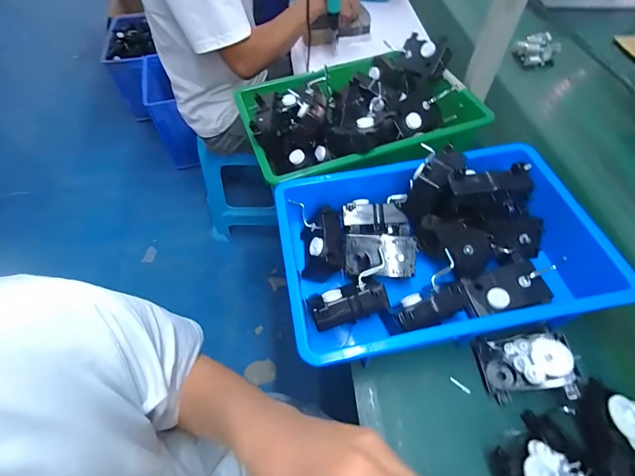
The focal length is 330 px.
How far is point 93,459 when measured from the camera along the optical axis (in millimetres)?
219

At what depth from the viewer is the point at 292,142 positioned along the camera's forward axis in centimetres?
60.0

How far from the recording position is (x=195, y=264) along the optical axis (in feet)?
4.525

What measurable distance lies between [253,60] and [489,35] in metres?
0.478

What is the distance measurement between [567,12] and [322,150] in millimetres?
1056

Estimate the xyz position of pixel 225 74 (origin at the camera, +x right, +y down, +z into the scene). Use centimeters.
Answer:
(-24.1, -42.9, 86.5)

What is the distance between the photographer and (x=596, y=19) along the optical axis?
3.448 ft

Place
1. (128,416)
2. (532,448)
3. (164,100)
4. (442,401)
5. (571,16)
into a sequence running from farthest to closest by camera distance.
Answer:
(164,100)
(571,16)
(442,401)
(532,448)
(128,416)

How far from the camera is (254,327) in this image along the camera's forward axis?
3.979 feet

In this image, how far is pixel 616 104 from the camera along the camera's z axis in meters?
0.819

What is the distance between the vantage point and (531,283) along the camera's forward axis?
1.465 feet

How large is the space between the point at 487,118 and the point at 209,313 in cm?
109.3

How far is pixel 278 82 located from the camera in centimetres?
67.0

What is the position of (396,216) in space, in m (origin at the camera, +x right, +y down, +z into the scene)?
(0.120, -0.033, 0.500)

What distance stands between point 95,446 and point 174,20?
0.830 m

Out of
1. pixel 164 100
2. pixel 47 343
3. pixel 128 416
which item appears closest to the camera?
pixel 47 343

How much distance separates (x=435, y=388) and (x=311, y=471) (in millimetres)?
274

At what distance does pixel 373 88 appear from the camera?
640mm

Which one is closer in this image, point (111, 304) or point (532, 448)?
point (111, 304)

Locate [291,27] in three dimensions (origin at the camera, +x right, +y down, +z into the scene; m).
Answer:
(-0.060, -0.493, 0.773)

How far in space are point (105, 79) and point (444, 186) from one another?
2416 mm

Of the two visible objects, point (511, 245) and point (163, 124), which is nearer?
point (511, 245)

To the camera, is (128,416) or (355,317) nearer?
(128,416)
